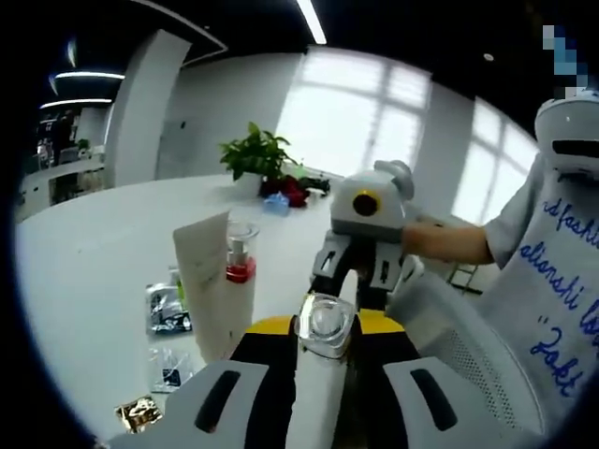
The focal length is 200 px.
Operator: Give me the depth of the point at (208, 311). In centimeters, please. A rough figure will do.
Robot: It's 13cm away.
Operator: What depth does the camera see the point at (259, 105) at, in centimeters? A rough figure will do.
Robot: Estimated at 205cm.
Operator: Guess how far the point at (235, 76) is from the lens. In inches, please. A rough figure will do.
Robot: That's 76in.
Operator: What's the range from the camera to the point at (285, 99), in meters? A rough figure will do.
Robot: 2.01m or so.
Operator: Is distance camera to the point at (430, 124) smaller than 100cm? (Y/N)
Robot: N.
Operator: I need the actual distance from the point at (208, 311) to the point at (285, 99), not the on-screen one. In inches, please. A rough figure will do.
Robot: Around 100in.
